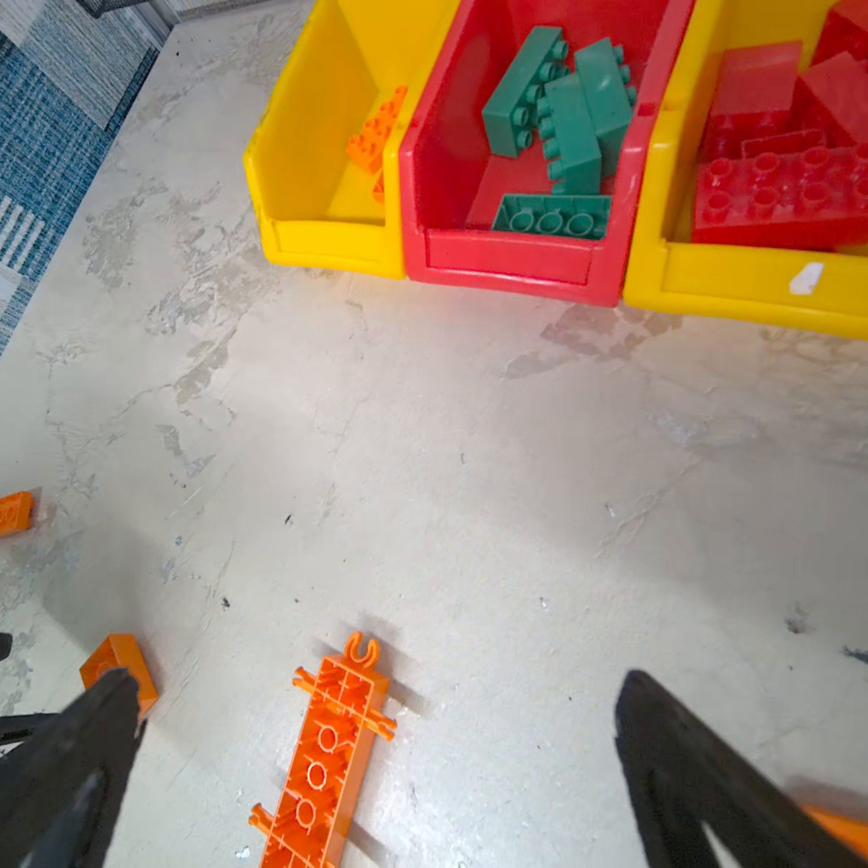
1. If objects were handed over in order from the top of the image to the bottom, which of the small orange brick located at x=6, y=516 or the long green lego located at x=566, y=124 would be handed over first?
the long green lego
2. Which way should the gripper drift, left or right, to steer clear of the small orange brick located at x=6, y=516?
right
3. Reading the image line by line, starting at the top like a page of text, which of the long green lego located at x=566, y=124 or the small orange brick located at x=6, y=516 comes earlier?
the long green lego
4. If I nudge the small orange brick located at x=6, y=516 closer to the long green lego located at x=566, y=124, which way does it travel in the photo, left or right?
right
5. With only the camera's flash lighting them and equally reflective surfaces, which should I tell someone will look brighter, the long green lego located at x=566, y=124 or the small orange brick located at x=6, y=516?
the long green lego
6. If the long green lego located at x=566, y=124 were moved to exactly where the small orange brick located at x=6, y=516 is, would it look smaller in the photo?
yes
